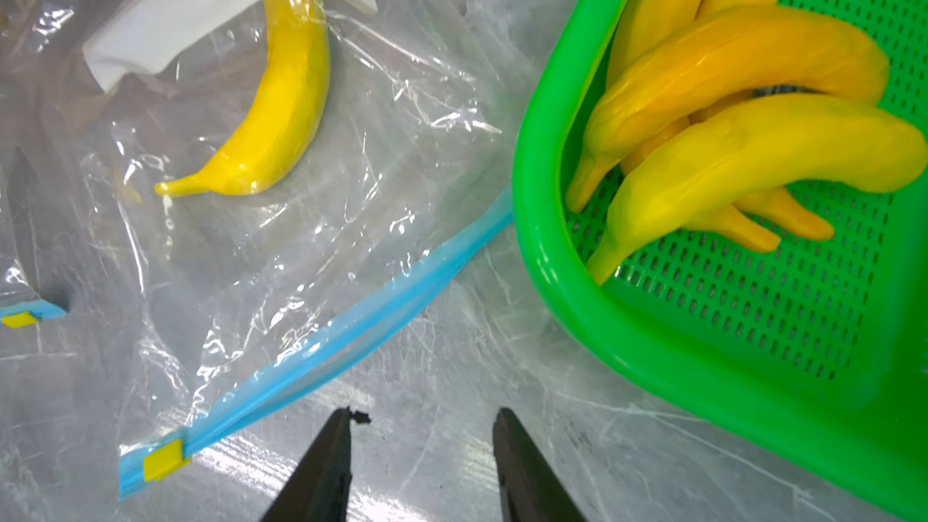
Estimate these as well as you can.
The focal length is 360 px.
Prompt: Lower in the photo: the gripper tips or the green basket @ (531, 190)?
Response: the gripper tips

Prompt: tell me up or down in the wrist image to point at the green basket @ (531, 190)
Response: up

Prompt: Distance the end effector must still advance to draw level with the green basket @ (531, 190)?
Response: 4.7 centimetres

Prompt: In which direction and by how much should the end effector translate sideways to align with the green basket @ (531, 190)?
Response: right by 3.5 centimetres

